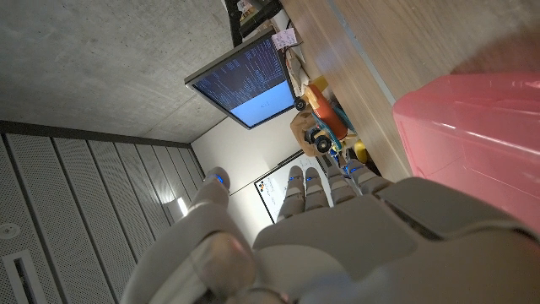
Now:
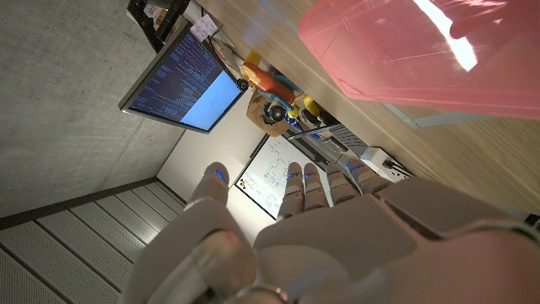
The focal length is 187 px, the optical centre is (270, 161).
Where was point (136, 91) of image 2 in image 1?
[204, 73]
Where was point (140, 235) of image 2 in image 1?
[157, 188]
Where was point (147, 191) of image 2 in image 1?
[178, 153]
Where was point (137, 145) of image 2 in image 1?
[186, 112]
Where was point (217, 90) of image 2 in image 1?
[272, 96]
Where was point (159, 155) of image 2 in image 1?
[200, 127]
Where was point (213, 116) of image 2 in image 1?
[260, 117]
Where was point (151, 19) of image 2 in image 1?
[240, 13]
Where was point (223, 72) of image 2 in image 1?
[285, 81]
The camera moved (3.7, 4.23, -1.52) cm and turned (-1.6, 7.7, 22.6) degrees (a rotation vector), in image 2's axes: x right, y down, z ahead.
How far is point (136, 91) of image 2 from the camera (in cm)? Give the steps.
Match in image 1: (204, 73)
Lens distortion: small, but non-square pixels can throw off triangulation
Estimated depth ~ 64.4 cm
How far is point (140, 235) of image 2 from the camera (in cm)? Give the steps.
Match in image 1: (157, 188)
Lens distortion: small, but non-square pixels can throw off triangulation
Estimated depth ~ 165.7 cm
